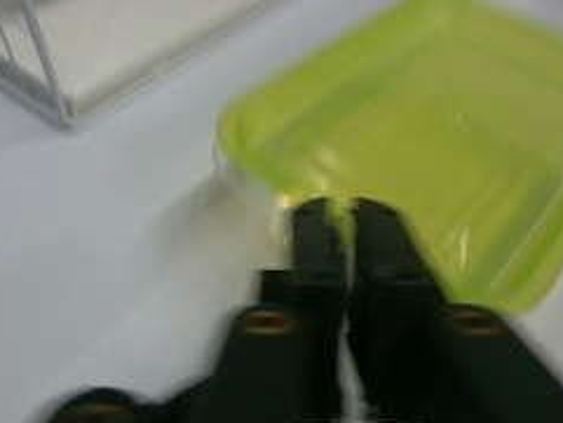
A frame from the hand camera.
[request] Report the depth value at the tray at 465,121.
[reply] Roughly 0.235 metres
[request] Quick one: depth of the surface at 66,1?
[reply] Roughly 0.272 metres
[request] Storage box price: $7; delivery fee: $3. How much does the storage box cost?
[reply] The storage box costs $7.
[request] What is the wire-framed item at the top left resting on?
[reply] It is resting on a white surface.
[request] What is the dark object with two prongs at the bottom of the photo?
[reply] The gripper's fingers
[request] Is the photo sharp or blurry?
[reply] The photo is blurry.
